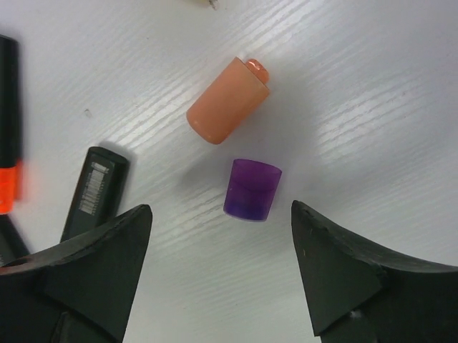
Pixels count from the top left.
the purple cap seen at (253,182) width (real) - 0.026 m
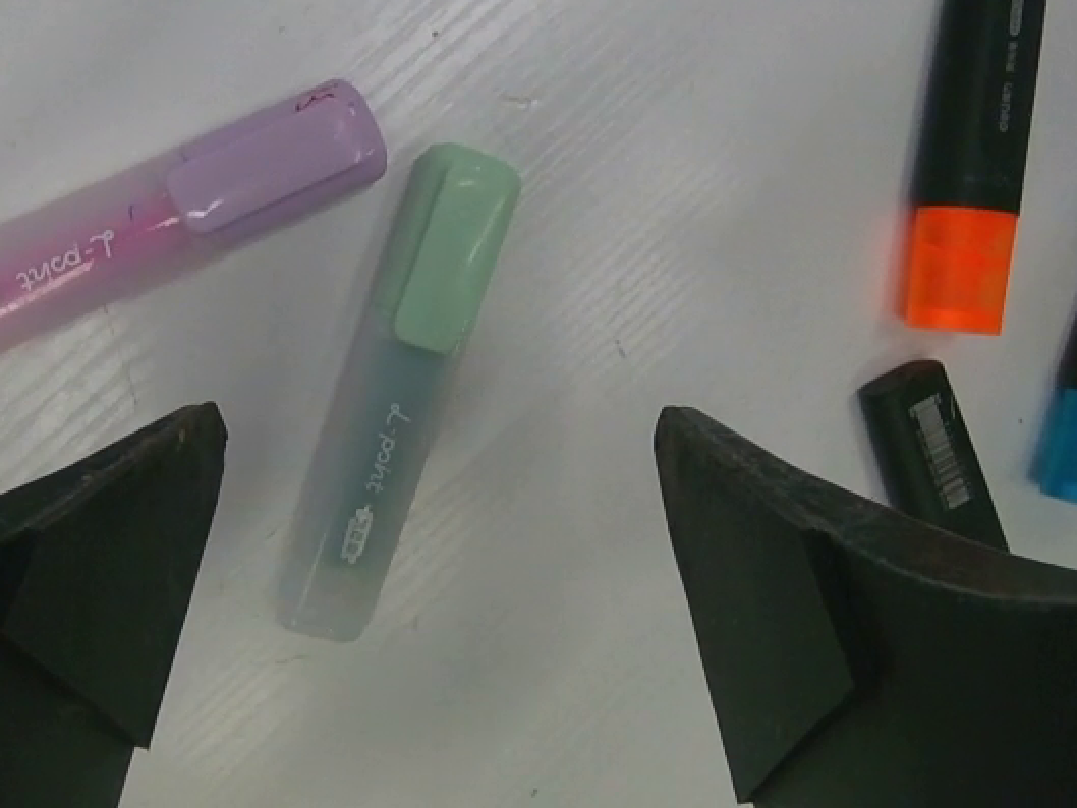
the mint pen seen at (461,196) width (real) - 0.025 m
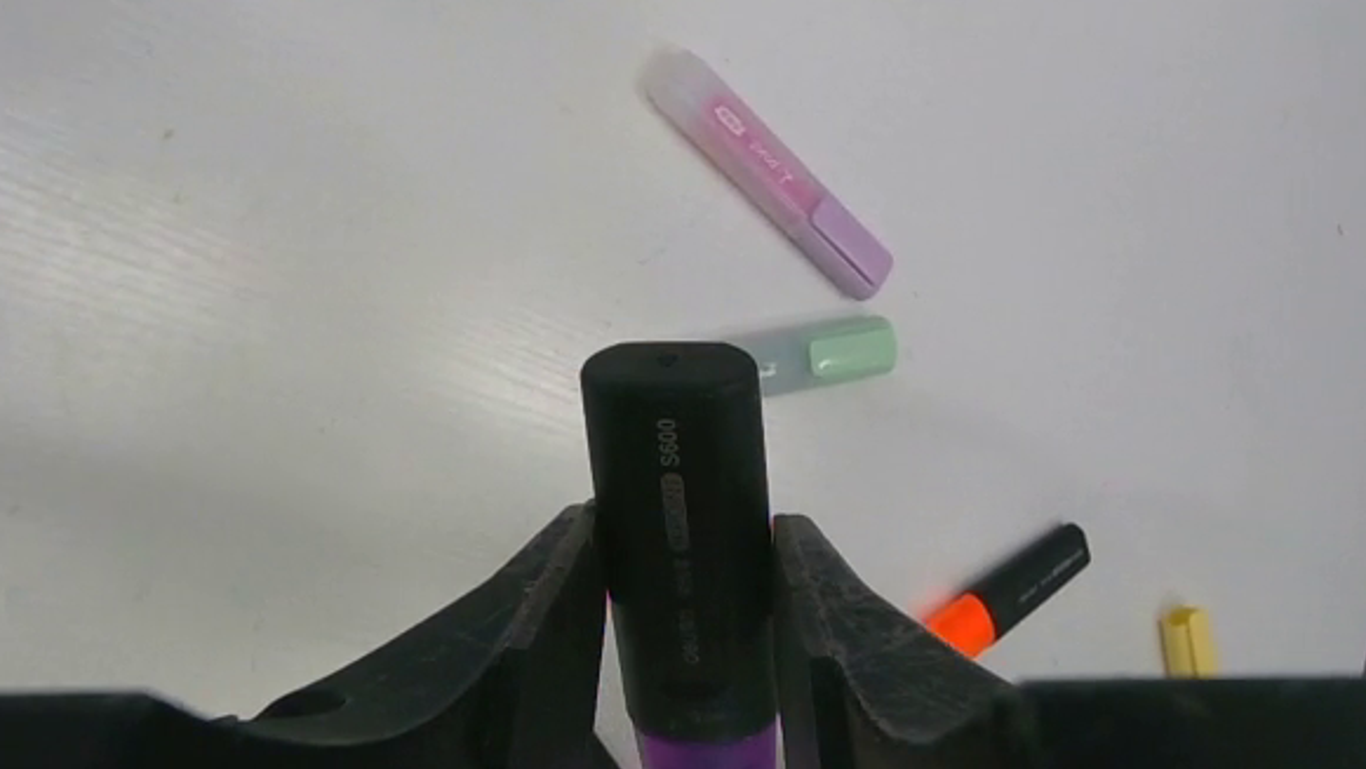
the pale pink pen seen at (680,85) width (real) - 0.022 m
